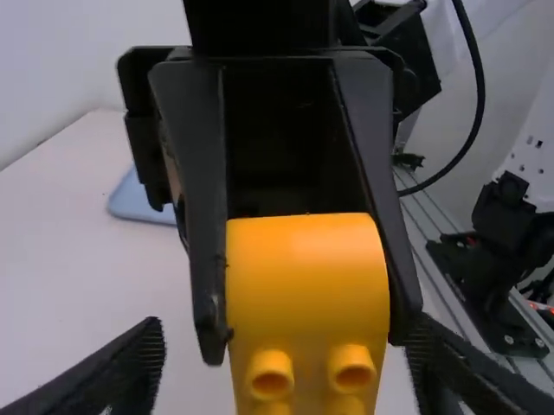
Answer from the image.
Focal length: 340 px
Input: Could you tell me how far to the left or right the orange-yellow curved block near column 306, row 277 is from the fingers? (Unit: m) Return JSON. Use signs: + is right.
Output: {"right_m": 0.004}
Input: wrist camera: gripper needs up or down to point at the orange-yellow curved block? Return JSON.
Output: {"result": "up"}
